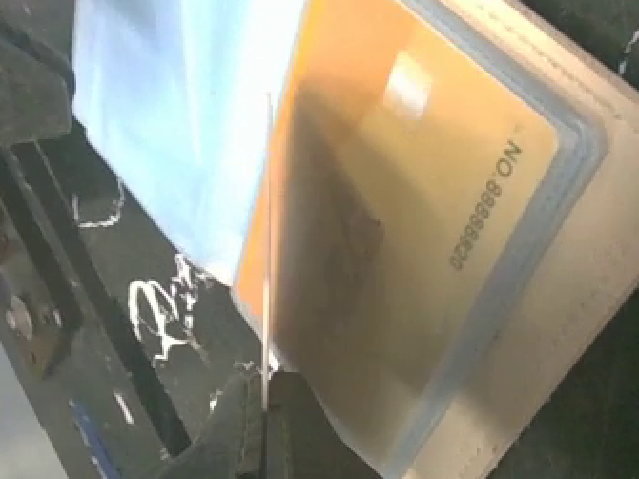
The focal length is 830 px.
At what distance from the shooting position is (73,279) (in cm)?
31.0

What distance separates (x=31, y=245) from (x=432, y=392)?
0.721 feet

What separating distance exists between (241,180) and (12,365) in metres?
0.280

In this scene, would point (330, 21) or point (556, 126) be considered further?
point (330, 21)

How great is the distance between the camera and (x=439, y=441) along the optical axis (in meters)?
0.157

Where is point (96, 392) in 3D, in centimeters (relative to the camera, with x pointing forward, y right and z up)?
(32.7, -9.0, -6.1)

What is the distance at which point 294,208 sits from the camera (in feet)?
0.545

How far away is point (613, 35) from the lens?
4.50 inches

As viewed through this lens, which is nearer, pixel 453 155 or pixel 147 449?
pixel 453 155

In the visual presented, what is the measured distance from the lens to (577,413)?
13.8 cm

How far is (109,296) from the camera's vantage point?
0.946 feet

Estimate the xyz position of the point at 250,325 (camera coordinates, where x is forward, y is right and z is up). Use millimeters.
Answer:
(196, -17, -21)

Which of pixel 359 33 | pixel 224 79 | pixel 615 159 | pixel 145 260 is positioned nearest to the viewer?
pixel 615 159

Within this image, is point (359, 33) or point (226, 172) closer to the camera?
point (359, 33)

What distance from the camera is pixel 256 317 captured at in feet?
0.625

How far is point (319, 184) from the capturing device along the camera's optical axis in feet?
0.516

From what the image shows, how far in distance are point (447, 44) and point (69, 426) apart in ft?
0.986

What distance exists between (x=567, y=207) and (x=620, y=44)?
0.023 meters

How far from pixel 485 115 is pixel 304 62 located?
0.041 metres

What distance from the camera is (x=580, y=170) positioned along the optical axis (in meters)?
0.114

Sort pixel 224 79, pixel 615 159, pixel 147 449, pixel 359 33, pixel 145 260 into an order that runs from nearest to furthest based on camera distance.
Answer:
pixel 615 159, pixel 359 33, pixel 224 79, pixel 145 260, pixel 147 449

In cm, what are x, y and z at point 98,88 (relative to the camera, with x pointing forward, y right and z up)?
(21.7, -5.8, 4.0)
